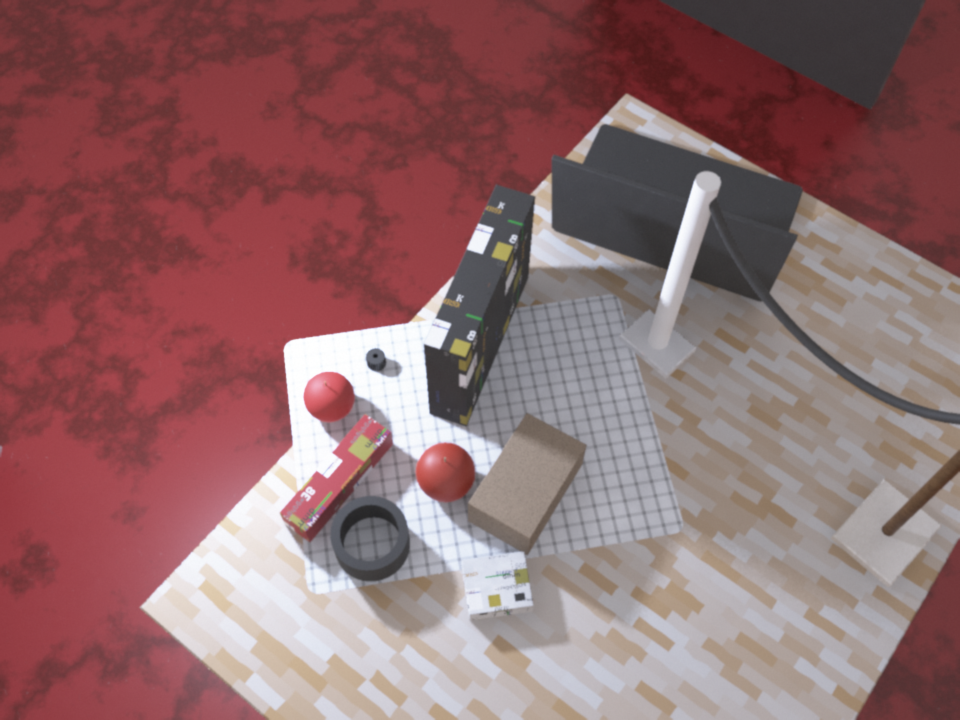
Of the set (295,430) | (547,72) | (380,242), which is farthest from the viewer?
(547,72)

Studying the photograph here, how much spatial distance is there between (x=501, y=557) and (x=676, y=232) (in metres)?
0.521

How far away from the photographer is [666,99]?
2.581 meters

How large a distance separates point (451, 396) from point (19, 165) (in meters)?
1.592

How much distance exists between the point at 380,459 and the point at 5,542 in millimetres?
997

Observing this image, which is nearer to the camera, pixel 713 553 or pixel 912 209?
pixel 713 553

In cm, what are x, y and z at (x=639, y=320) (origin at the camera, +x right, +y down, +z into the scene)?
(23.6, -5.9, 152.9)

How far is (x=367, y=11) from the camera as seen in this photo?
2.724m

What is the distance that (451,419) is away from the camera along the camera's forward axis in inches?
57.31

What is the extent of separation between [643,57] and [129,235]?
4.423 feet

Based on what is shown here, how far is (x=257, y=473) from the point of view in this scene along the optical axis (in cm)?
208.3

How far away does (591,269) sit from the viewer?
5.221 feet

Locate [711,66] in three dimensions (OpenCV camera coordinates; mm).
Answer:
(591, -749, 2636)

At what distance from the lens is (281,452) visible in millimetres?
2105

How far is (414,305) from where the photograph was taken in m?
2.280

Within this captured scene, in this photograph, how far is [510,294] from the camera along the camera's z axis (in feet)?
4.805

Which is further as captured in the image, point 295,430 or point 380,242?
point 380,242
